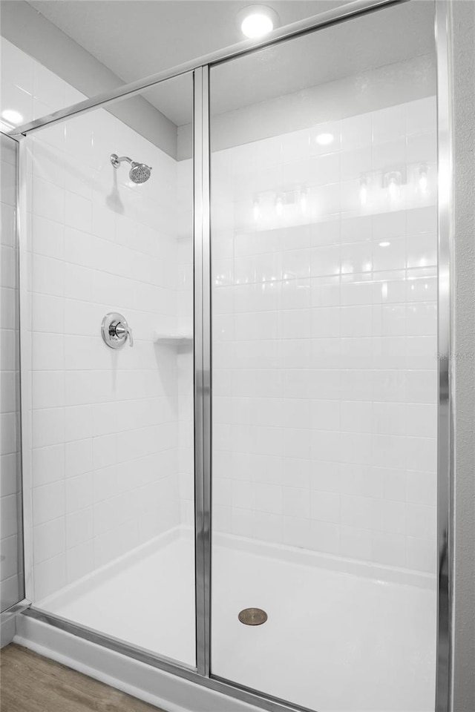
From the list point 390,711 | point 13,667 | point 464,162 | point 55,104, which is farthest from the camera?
point 55,104

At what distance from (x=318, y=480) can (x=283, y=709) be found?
0.79 meters

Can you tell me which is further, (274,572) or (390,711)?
(274,572)

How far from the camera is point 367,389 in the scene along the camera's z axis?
1.72m

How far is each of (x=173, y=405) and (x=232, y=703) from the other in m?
1.01

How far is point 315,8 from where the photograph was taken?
5.52ft

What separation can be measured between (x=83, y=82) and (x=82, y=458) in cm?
156

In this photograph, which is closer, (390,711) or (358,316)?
(390,711)

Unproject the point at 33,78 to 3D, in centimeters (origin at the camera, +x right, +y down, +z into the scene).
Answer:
(-76, -103, 166)

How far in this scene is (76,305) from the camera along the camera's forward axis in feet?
5.79

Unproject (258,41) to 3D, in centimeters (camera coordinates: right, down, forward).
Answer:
(6, -88, 124)

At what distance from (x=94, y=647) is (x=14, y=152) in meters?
1.75

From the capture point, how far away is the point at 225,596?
54.6 inches

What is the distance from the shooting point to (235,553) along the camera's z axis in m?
1.48

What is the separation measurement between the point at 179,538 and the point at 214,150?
138 cm

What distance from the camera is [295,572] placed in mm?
1694

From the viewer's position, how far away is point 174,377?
6.09ft

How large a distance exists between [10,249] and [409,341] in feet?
4.92

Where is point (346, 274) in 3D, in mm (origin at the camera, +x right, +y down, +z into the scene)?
(429, -321, 1748)

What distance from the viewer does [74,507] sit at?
175 cm

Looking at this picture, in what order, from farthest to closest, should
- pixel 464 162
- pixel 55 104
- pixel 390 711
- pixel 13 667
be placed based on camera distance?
pixel 55 104 > pixel 13 667 > pixel 390 711 > pixel 464 162

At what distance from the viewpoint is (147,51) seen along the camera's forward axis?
1907 millimetres
